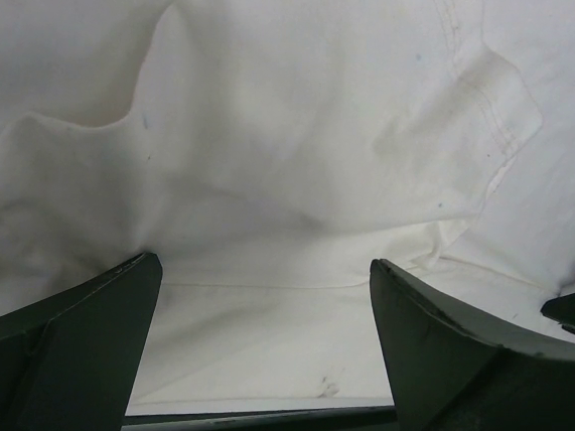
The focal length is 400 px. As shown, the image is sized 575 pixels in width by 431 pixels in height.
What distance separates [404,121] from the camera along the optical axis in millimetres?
176

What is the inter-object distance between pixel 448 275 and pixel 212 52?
21.0 centimetres

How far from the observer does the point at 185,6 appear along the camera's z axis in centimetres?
11.4

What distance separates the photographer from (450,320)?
86 millimetres

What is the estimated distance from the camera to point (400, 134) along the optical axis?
0.585ft

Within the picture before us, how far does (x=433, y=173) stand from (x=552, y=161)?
0.11 metres

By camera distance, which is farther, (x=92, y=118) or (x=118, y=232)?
(x=118, y=232)

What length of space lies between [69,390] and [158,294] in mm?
65

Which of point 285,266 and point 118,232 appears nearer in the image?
point 118,232

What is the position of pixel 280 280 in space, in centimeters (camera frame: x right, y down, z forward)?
(-0.3, 3.1, 18.9)

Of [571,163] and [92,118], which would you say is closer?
[92,118]

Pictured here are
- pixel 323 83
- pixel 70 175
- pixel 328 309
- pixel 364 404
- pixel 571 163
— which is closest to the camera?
pixel 70 175

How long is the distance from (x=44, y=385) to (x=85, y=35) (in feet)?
0.29

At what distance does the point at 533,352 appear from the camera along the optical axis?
0.06 metres

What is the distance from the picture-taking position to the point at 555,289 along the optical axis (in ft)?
1.22

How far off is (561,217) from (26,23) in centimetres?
34.3

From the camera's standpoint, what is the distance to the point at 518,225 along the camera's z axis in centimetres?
27.4

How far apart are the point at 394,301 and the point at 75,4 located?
0.393ft

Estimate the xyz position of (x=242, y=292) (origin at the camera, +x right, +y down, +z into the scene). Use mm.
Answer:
(-21, 35, 181)

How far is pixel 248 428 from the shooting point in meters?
0.24

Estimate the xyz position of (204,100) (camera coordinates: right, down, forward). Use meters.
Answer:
(-0.027, -0.038, 0.129)

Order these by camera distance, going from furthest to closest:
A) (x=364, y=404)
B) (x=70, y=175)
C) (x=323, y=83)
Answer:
(x=364, y=404) > (x=323, y=83) > (x=70, y=175)

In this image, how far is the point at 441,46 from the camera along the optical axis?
0.17m
